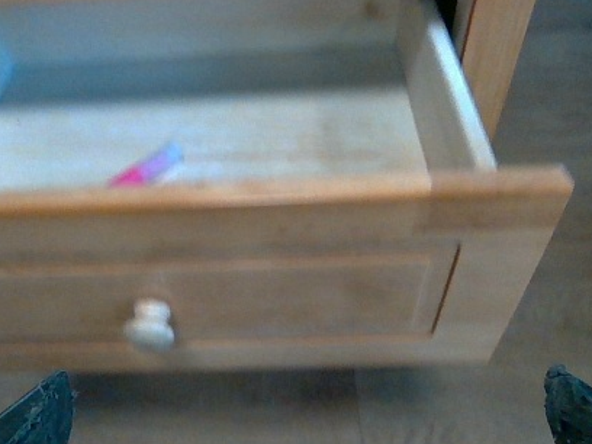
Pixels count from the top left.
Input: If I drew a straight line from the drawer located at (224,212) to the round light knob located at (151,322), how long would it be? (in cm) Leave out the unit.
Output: 8.5
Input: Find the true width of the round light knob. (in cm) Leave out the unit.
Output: 2.3
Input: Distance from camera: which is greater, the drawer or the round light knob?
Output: round light knob
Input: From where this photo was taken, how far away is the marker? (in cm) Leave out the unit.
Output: 39.5
